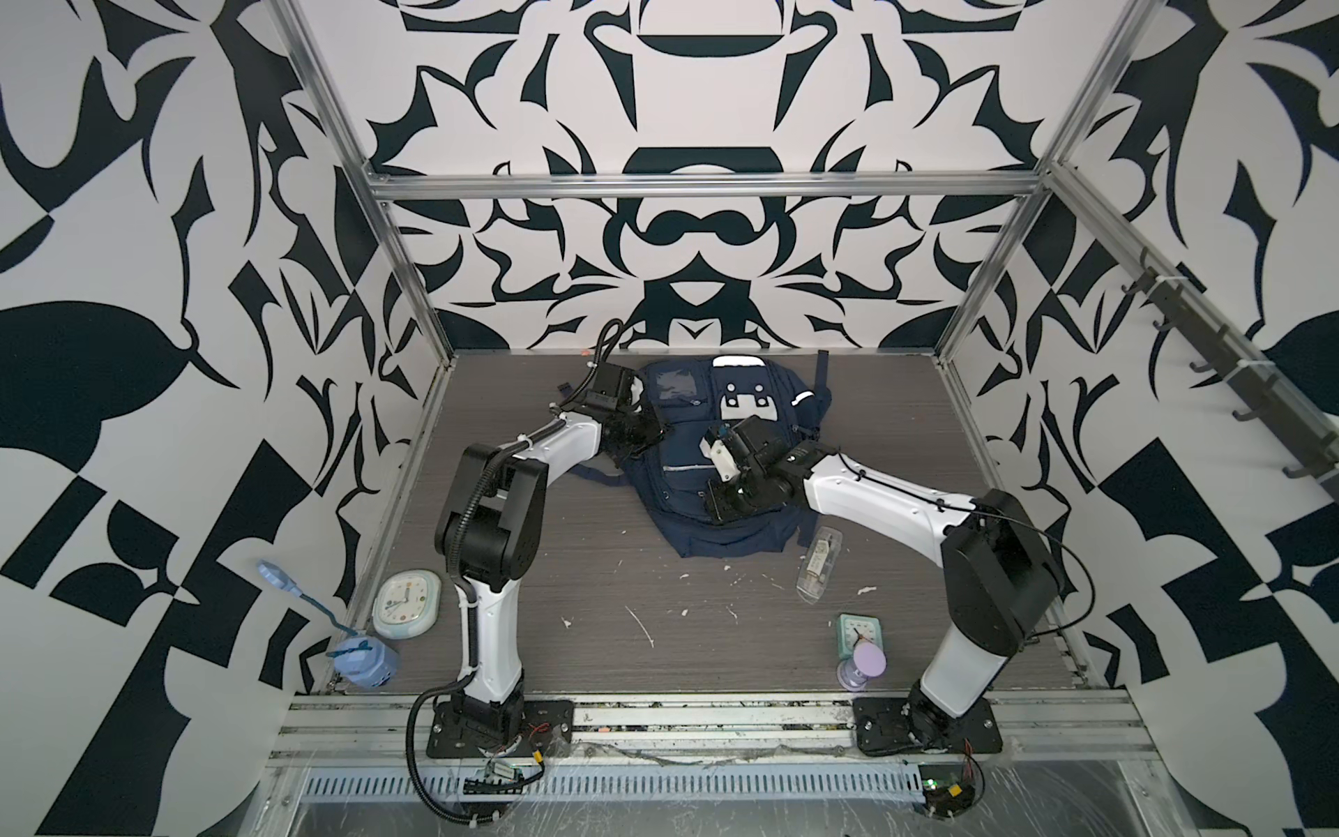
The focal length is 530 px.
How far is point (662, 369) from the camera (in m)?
1.123
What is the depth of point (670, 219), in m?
1.031
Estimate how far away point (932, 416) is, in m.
1.133
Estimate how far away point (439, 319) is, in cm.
121.1
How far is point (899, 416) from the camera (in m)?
1.125
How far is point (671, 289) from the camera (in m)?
1.167
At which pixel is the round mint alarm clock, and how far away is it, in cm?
(410, 595), 85.3 cm
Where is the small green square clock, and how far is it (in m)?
(853, 629), 0.828 m
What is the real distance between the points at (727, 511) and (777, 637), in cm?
23.4
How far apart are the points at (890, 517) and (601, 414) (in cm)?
40.0
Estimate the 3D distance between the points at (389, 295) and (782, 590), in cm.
92.9
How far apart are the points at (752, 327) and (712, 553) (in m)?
0.568
